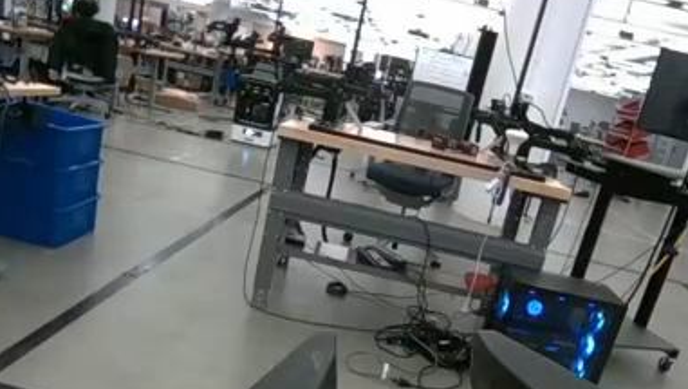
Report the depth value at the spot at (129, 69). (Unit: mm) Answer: 5380 millimetres.
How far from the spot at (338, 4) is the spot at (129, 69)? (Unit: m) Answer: About 2.07 metres.
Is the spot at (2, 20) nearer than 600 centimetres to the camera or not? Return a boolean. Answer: true
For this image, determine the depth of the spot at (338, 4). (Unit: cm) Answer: The camera is 460 centimetres from the spot at (338, 4).
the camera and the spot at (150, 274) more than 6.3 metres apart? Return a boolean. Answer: false
